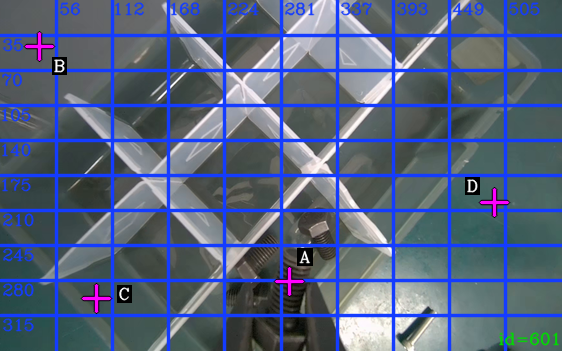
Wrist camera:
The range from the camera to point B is 16.9 centimeters.
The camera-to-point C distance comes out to 12.4 centimeters.
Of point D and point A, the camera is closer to point A.
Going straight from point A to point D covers 20.5 centimeters.
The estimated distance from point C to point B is 19.3 centimeters.
